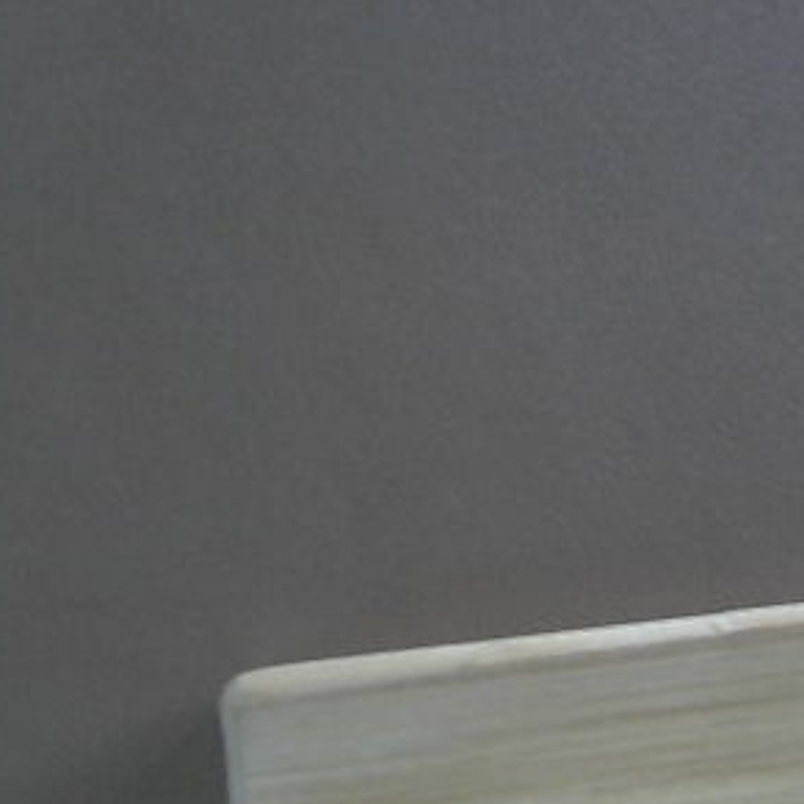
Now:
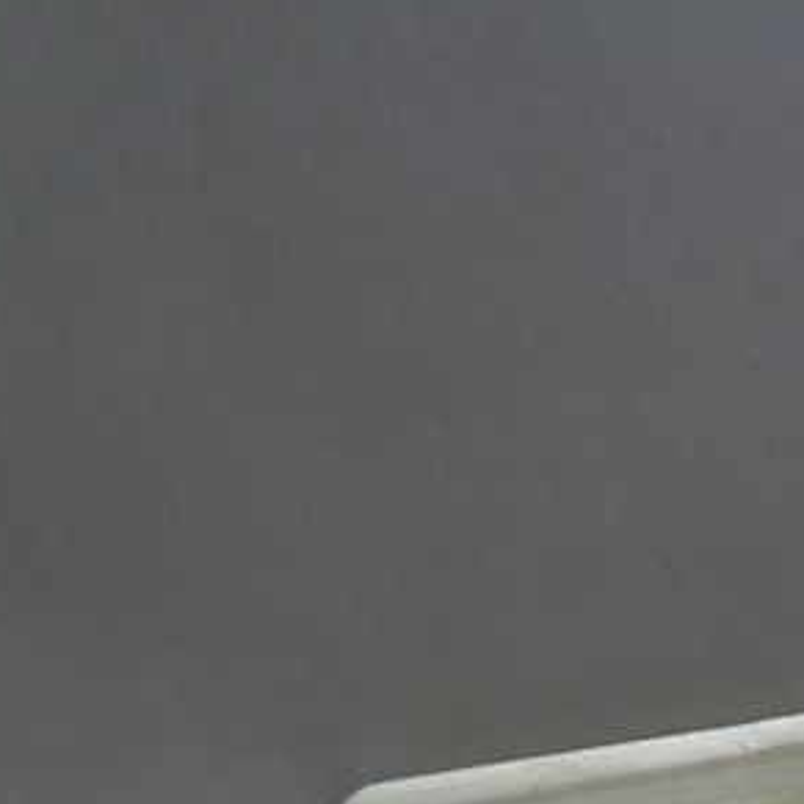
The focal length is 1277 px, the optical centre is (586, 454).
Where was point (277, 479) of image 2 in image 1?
[184, 309]
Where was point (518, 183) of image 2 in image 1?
out of view
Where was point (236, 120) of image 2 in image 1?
out of view
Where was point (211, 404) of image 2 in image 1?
[112, 219]
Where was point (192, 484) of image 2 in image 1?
[83, 310]
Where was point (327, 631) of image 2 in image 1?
[231, 487]
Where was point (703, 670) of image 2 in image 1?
[668, 551]
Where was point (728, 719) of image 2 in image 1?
[694, 609]
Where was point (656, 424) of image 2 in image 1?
[628, 268]
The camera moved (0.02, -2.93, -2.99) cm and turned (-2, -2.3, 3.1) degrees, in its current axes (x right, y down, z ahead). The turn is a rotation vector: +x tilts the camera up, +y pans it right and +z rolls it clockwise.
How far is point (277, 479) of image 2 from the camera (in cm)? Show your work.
Match in image 1: (184, 309)
Lens distortion: small
With the camera's turn undone = (184, 309) rotated by (2, 2.3, -3.1) degrees = (230, 286)
Disparity in y = 286 - 479 = -193 px
Pixels from centre = 286 - 454 = -168 px
Depth = (focal length * move down - pixels from centre * move ahead) / disparity = (1277 * (-2.93) - (-168) * (-2.99)) / (-193) = (-3741.61 - 502.32) / (-193) = -4243.93 / (-193) = 22.0 cm
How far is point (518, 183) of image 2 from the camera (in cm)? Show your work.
Match in image 1: out of view, so can't triangulate
Depth by eye ≈ 22.0 cm
